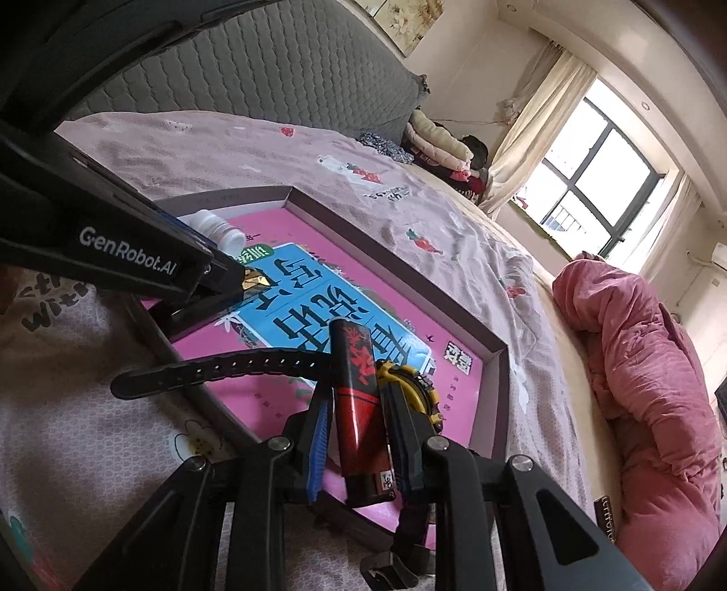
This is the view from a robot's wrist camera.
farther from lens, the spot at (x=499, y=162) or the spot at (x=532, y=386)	The spot at (x=499, y=162)
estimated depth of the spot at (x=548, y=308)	709 mm
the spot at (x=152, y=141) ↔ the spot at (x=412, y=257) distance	443 mm
